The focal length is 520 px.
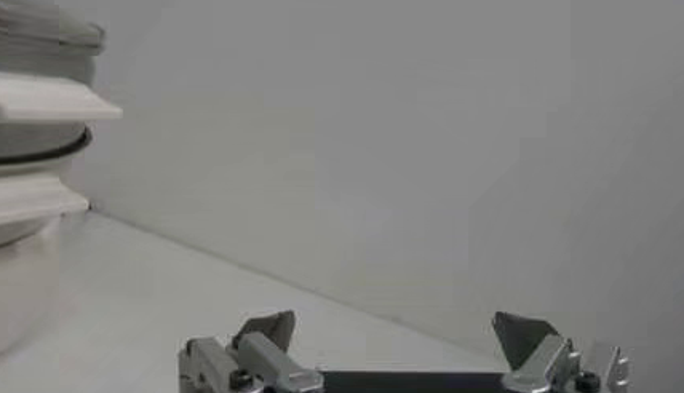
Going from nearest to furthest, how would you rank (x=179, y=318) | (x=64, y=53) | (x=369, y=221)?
(x=64, y=53), (x=179, y=318), (x=369, y=221)

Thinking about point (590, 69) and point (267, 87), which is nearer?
point (590, 69)

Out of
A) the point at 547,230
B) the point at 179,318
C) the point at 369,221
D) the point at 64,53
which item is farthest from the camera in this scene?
the point at 369,221

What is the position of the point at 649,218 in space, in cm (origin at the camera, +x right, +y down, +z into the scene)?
(31.1, 2.2, 50.9)

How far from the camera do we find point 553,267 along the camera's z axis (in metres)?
0.542

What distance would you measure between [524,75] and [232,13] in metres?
0.325

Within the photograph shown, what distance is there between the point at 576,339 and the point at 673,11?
0.342m

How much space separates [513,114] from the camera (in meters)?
0.528

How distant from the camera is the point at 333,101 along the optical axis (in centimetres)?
57.5

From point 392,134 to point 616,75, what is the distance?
231mm

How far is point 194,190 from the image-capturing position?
633 millimetres

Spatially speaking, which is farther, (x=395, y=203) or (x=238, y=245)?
(x=238, y=245)

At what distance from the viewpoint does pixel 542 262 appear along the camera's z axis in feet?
1.786

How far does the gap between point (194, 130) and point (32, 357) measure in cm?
30.8

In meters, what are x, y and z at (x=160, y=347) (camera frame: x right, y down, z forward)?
(-0.148, 0.124, 0.436)

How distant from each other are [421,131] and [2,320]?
39.8 cm

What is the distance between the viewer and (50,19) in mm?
316

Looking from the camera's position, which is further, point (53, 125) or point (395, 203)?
point (395, 203)

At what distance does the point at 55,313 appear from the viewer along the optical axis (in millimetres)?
442

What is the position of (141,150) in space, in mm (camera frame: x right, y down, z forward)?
(-239, -55, 642)

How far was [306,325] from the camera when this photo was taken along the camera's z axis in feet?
1.770

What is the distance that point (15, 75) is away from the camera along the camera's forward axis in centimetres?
29.3

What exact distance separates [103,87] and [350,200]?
330mm
